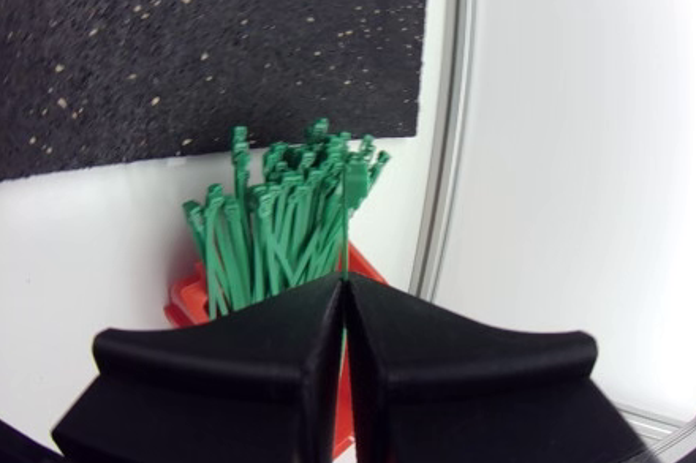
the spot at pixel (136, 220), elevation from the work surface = 0mm.
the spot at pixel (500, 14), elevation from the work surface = 69mm.
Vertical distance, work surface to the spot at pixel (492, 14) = 56mm.
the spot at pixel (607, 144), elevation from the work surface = 256mm.
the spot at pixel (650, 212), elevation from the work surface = 345mm.
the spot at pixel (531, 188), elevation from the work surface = 154mm.
